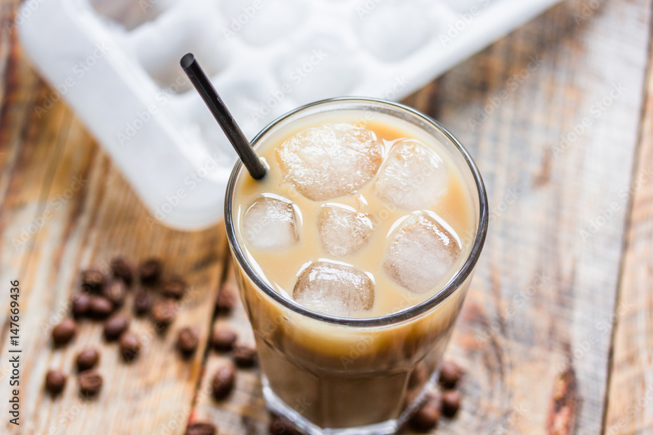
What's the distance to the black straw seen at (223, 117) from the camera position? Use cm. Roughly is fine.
30

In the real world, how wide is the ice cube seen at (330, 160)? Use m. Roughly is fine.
0.03

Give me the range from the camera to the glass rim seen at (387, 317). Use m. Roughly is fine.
0.29

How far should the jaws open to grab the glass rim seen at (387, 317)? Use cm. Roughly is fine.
8

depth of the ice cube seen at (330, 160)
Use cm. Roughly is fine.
33

